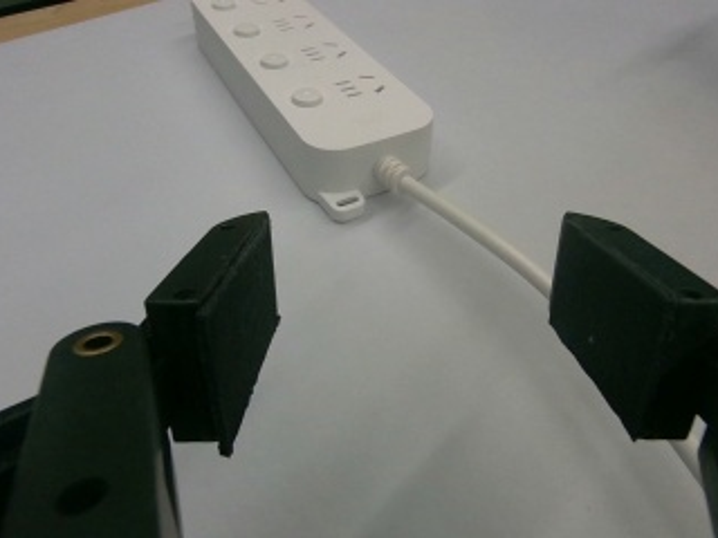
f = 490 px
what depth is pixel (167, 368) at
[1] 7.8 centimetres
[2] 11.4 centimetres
1
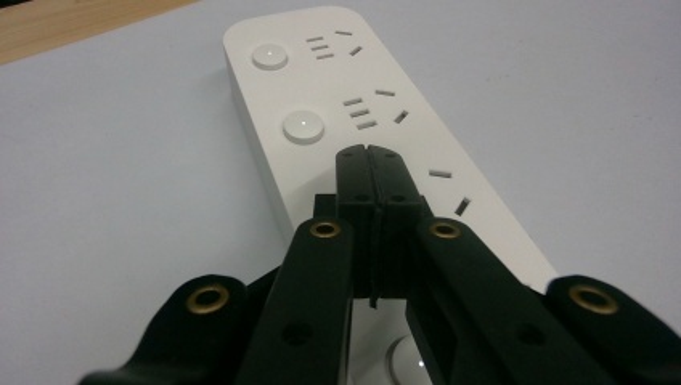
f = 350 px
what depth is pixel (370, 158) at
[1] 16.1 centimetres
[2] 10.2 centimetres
2
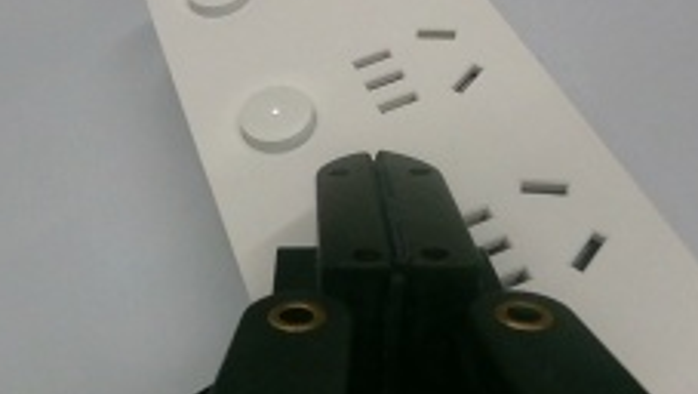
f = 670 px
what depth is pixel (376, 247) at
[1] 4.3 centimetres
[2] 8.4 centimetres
2
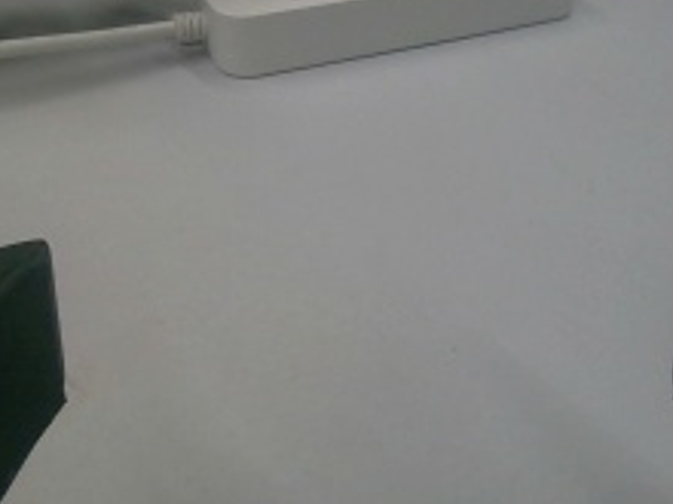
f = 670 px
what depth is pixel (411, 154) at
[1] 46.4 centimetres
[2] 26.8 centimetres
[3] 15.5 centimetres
2
